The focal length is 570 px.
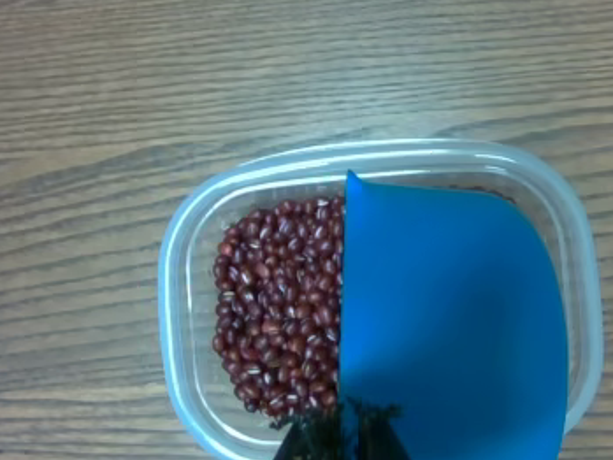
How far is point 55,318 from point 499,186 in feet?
0.741

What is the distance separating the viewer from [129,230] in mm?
295

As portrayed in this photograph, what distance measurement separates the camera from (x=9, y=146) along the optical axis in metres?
0.305

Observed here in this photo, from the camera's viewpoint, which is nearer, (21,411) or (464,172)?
(464,172)

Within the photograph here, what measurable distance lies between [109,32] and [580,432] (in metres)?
0.306

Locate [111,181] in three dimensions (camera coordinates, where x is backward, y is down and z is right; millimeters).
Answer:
(-297, -24, -97)

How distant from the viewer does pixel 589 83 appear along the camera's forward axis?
265 mm

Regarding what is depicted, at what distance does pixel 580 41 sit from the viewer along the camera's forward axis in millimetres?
266

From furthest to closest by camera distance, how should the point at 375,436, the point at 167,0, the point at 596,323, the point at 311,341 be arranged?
the point at 167,0
the point at 311,341
the point at 596,323
the point at 375,436

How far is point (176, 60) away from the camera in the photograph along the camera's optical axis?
29.5 centimetres

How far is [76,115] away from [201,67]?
69 millimetres

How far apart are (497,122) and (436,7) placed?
0.212ft

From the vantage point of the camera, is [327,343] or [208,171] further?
[208,171]

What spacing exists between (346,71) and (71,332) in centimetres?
19.1

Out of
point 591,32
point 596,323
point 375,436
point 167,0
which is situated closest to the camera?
point 375,436

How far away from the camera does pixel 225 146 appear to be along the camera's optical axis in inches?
11.38

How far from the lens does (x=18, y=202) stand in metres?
0.303

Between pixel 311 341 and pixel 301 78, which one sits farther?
pixel 301 78

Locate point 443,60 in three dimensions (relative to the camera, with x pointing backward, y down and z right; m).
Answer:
(-0.275, -0.083, 0.068)

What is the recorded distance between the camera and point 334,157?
0.207m

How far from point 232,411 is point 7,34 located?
9.02 inches

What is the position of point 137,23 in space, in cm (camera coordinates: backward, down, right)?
(-29.8, -10.5, -8.5)

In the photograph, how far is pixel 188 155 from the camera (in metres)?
0.292
